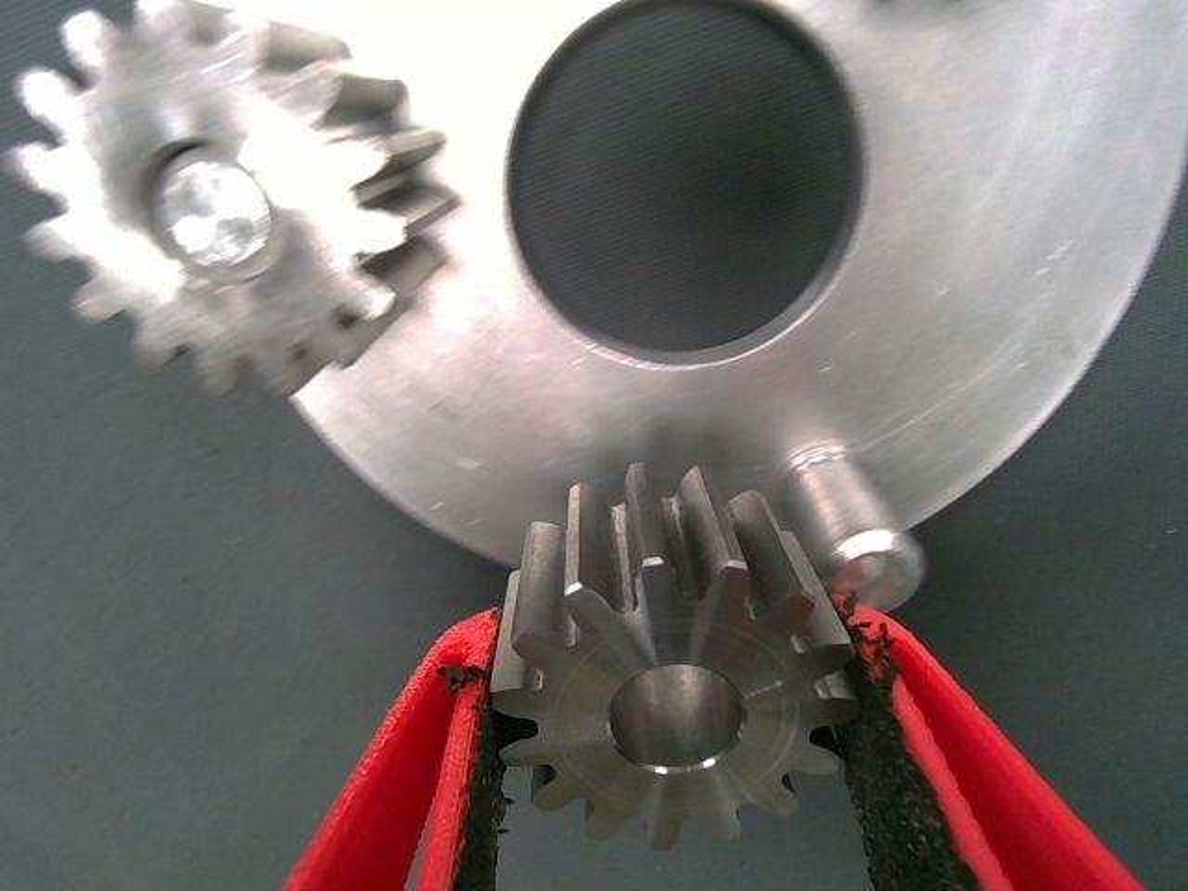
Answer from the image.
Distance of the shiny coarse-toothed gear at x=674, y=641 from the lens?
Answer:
About 3.0 inches
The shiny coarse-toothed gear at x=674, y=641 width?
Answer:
About 1.5 inches
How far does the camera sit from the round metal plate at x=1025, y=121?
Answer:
About 3.9 inches
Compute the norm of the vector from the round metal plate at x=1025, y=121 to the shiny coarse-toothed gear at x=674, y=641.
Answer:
About 3.4 inches
